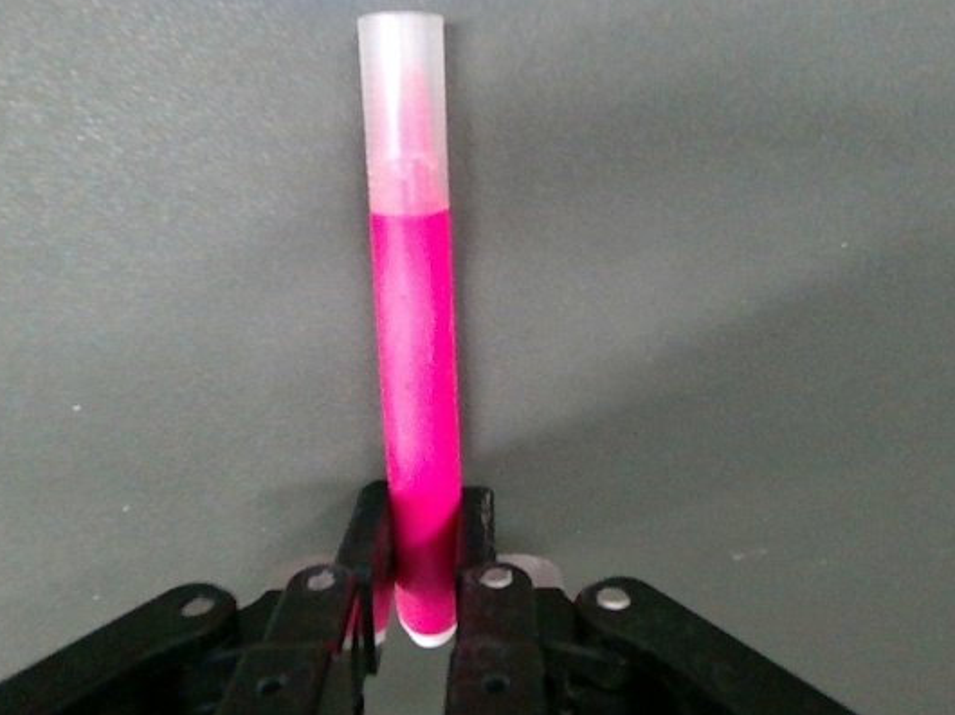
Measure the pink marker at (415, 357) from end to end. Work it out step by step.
Real size ≈ 12.9 cm
Opposite edges: (400, 12), (428, 647)
Size in the image = √((428 - 400)² + (647 - 12)²) = 636 px
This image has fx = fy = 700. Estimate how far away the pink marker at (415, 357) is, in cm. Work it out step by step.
Depth = focal length · real size / size in the image = 700 · 12.9 / 636 = 14.2 cm
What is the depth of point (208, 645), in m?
0.105
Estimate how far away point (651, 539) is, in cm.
16.8
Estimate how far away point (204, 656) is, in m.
0.105
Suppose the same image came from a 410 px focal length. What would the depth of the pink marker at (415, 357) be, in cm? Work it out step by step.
Depth = focal length · real size / size in the image = 410 · 12.9 / 636 = 8.3 cm
